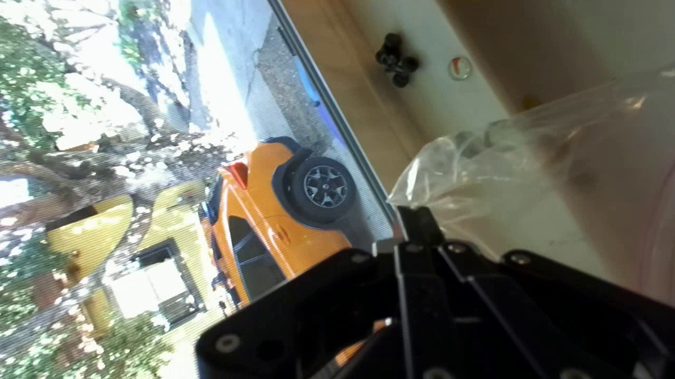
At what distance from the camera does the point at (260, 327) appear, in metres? 0.090m
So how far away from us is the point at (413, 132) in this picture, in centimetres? 33.3cm
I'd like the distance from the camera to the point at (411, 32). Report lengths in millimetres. 301mm
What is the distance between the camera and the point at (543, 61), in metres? 0.299m
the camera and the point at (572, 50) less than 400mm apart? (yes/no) Yes
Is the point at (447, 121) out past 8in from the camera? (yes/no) Yes
